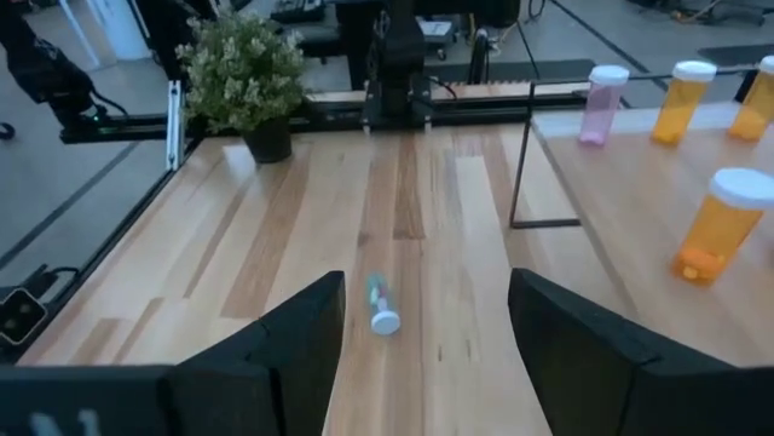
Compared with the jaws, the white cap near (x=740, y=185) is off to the right.
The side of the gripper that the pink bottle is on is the right.
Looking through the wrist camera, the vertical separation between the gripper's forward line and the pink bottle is 2.1 inches up.
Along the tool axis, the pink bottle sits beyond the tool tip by 8.9 inches.
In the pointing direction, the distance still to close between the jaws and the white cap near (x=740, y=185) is 3.4 inches.
